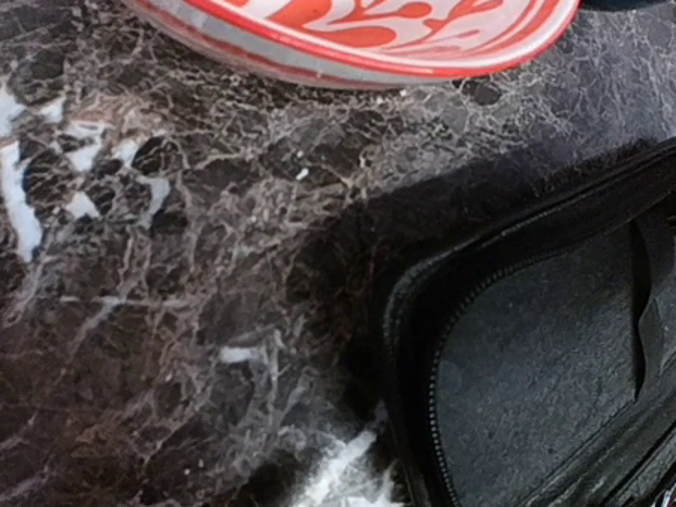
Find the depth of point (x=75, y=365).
3.9 in

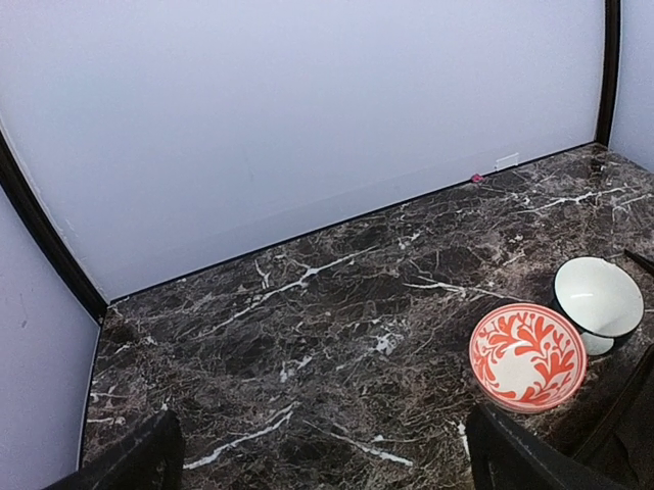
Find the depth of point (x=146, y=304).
20.3 in

